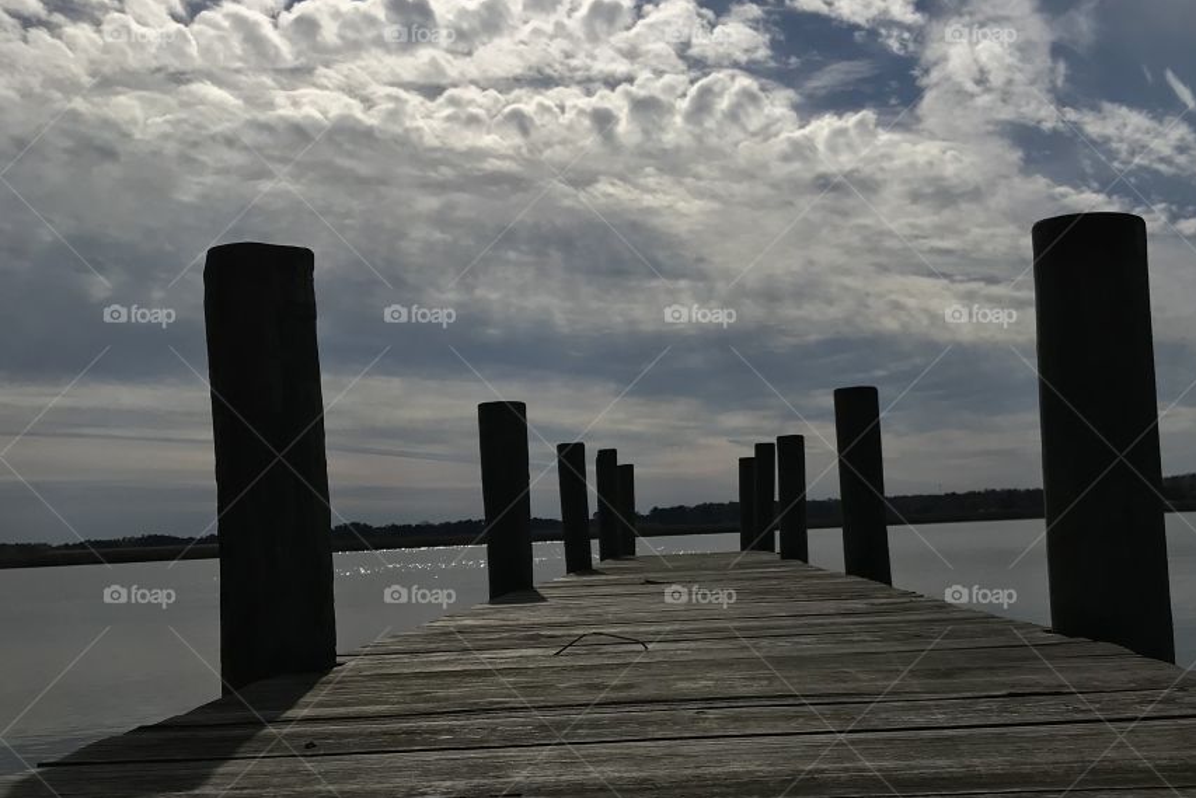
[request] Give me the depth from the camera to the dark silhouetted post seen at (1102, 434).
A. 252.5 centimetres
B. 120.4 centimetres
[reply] A.
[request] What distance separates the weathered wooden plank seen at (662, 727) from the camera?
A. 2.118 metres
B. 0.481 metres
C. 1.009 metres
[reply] A.
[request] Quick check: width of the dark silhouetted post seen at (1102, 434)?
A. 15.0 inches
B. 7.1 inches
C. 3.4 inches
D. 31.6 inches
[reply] B.
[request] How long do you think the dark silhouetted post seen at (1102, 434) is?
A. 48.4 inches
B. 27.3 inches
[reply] B.
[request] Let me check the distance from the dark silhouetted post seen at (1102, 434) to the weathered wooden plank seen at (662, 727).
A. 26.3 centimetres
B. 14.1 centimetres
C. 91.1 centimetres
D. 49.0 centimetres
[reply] C.
